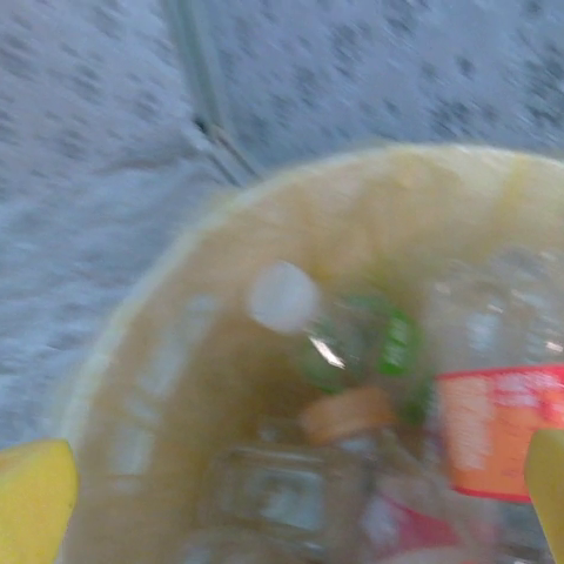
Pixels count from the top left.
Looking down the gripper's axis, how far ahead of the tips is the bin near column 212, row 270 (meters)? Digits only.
0.117
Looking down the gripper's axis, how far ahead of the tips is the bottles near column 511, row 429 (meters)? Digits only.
0.042
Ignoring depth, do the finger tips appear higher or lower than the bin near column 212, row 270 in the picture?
lower
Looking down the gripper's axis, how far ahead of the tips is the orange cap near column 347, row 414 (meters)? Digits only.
0.090
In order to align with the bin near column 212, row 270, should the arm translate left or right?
left
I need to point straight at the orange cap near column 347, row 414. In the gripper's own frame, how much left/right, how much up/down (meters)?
right 0.022; down 0.068
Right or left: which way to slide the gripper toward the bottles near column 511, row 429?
right
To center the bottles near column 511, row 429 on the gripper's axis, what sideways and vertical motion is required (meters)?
right 0.068; down 0.032
